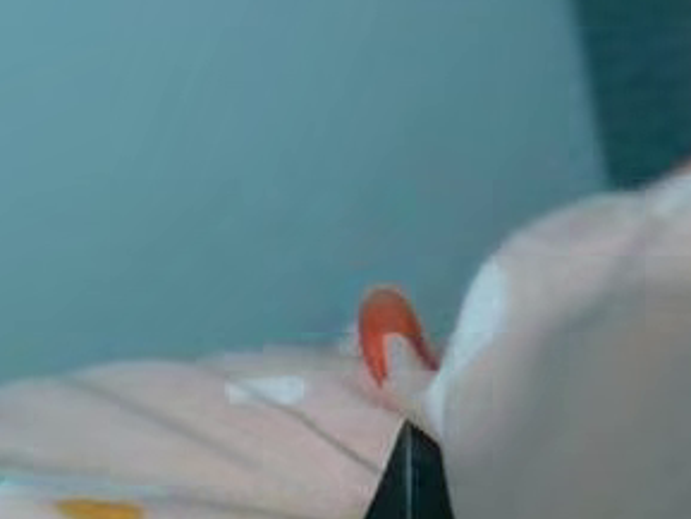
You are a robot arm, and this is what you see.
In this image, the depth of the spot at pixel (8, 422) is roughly 0.145 m.
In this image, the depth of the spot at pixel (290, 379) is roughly 0.138 m.
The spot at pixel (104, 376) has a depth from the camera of 0.154 m.
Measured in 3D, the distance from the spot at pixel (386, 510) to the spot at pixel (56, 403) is 0.080 m.
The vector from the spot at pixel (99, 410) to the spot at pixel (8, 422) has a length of 0.014 m.
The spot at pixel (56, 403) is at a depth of 0.147 m.
